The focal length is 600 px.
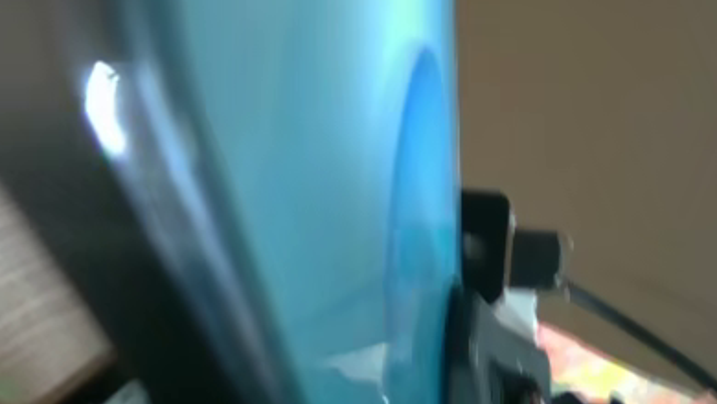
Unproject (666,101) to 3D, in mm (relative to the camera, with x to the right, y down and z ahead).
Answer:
(389, -128, 709)

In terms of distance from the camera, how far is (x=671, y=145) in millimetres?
723

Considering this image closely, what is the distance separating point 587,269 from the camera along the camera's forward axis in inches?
32.29

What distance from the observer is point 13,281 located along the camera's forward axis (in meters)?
0.373

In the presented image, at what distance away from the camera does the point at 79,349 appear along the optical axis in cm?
47.7

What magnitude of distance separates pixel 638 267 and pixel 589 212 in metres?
0.107

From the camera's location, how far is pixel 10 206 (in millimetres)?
341

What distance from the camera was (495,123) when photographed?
80.4 centimetres

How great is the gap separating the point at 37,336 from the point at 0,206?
0.399ft

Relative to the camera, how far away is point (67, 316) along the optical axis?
1.447 ft

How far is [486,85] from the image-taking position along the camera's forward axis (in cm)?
79.1

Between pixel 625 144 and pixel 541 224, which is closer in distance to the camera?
pixel 625 144

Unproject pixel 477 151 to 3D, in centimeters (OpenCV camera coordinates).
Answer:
(16.8, -7.1, 82.5)

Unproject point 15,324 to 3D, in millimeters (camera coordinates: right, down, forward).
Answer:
(-207, 75, 393)

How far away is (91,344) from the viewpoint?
48.8 centimetres

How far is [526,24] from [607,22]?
10.1 centimetres

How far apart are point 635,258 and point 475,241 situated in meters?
0.687

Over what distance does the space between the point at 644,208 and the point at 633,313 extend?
164 millimetres

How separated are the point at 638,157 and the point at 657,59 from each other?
0.127 meters
